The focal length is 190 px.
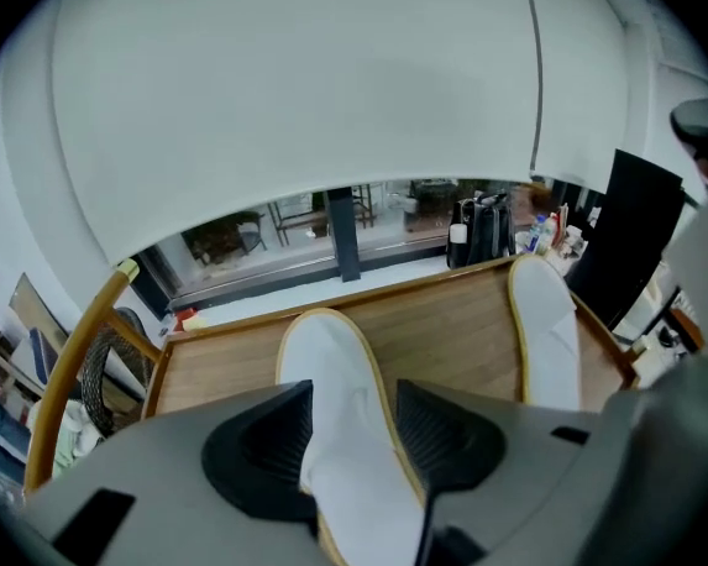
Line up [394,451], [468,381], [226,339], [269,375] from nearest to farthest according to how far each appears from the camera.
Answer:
[394,451], [468,381], [269,375], [226,339]

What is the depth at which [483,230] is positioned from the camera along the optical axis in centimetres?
59.4

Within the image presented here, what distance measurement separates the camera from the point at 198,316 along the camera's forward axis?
65.0cm

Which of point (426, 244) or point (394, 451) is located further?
point (426, 244)

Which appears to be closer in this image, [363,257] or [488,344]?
[488,344]

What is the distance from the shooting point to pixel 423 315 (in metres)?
0.230

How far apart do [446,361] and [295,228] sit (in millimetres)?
831

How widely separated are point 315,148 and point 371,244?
514mm

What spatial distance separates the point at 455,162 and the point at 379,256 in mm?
452

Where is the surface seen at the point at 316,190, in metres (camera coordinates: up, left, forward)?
(0.254, 0.101, 0.482)

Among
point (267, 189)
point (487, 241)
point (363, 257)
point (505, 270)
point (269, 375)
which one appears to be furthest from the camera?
point (363, 257)

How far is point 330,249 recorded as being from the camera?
34.28 inches

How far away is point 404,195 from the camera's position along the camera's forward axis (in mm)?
920

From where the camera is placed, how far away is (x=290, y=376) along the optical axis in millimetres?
185

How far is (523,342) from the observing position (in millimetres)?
178

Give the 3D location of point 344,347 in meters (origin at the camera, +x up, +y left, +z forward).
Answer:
(-0.072, 0.011, 0.201)

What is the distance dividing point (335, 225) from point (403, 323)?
465 mm

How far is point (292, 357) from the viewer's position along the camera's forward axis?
19.7 centimetres

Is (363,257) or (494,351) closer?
(494,351)

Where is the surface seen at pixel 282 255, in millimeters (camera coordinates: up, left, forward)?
(136, 345, 866)

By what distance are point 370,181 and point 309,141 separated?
0.637ft

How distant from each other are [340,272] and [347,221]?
0.203m

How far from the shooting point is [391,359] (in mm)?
195
